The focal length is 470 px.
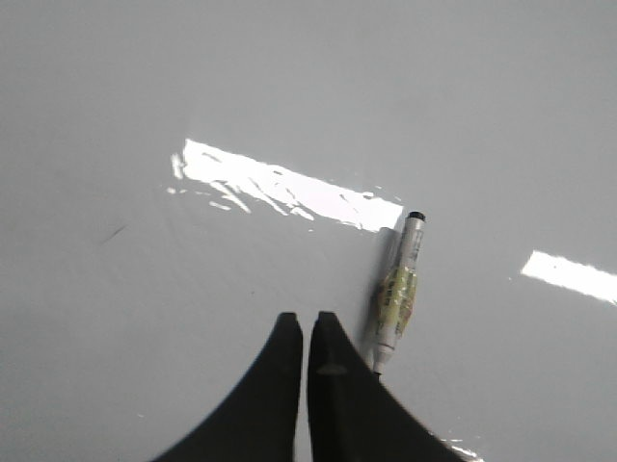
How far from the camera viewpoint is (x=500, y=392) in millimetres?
367

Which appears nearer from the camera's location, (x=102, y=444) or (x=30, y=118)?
(x=102, y=444)

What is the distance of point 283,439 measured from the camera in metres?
0.07

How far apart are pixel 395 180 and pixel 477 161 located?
9.4 cm

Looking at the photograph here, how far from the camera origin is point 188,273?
0.30m

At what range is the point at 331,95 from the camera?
39.1 centimetres

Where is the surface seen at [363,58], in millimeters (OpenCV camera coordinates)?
(48, -134, 416)

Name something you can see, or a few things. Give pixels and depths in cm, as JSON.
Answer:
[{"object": "board", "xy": [193, 95], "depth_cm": 33.9}, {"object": "marker", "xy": [399, 294], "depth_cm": 33.3}]

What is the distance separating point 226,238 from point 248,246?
0.02m

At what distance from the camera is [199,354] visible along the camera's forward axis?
285 millimetres

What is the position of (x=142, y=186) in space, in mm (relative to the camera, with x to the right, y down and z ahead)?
(-106, -16, 304)

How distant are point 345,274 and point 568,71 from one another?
361 millimetres

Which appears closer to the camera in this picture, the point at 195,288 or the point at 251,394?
the point at 251,394

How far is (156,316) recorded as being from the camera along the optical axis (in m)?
0.28

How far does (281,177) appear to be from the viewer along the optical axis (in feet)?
1.15

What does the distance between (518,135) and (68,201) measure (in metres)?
0.40

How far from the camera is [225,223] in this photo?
31.9 cm

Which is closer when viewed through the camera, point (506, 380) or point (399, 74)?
point (506, 380)
